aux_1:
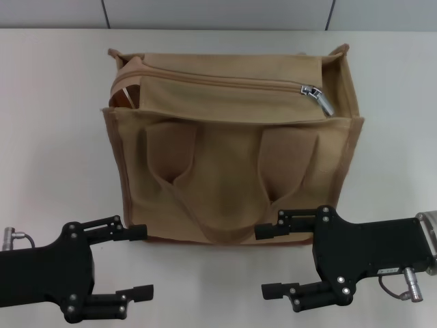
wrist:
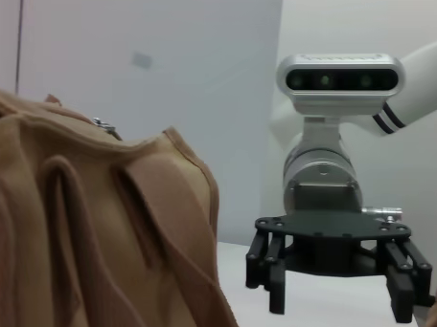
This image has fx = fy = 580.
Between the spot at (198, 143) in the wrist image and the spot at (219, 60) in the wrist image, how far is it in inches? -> My estimate is 4.7 in.
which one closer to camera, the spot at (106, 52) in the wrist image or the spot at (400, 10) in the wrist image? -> Pretty sure it's the spot at (106, 52) in the wrist image.
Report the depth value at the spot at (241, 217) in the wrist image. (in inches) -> Around 32.9 in.
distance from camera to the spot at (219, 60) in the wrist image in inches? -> That's 31.9 in.
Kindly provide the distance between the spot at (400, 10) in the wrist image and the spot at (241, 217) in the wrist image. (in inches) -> I'd say 46.5 in.
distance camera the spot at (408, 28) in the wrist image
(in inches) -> It's 69.5 in away.
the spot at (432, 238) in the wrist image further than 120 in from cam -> No
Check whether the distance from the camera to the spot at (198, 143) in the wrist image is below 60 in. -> Yes
